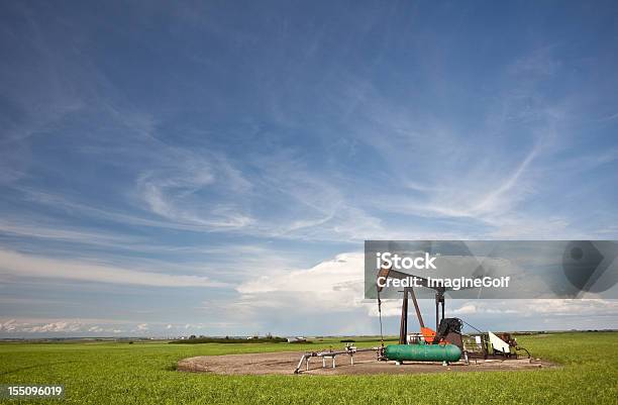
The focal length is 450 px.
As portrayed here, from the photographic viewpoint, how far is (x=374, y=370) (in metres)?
28.2

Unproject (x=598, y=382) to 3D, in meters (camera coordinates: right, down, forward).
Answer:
(12.20, 7.58, 18.89)

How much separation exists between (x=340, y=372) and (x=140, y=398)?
14.3m

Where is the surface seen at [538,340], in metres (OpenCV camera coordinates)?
(39.28, 23.66, 76.62)

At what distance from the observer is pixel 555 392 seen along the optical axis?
1653cm

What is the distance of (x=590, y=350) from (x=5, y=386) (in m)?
45.3

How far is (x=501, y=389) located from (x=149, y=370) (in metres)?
21.4

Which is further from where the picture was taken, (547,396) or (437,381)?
(437,381)

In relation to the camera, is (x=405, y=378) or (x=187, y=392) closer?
(x=187, y=392)

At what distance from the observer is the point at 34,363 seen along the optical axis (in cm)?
3794

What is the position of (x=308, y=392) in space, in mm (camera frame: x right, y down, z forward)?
(-19, 7202, 17000)

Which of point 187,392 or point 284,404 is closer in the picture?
point 284,404

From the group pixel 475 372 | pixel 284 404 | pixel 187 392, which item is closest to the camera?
pixel 284 404

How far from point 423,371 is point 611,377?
988 centimetres

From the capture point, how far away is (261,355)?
48.8 meters

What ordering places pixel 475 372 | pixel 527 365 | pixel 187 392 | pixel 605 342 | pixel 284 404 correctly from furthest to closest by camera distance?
pixel 605 342
pixel 527 365
pixel 475 372
pixel 187 392
pixel 284 404

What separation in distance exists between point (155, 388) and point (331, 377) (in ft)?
28.0

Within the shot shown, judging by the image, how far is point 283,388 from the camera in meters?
18.2

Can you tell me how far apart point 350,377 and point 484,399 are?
8.13 meters

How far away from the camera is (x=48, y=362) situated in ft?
127

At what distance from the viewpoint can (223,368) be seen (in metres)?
32.2

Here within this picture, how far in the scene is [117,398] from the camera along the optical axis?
16.1m

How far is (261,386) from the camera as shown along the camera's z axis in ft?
61.3
